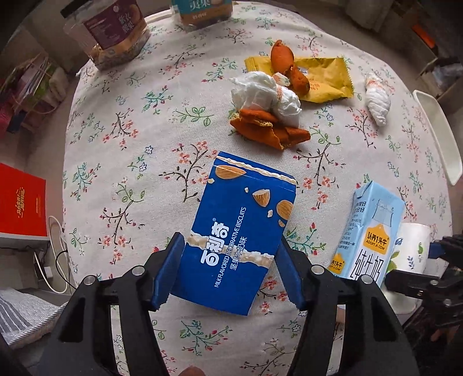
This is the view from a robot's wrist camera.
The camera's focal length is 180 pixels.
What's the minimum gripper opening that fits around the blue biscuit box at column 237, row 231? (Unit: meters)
0.053 meters

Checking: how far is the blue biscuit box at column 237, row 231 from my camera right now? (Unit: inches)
4.0 inches

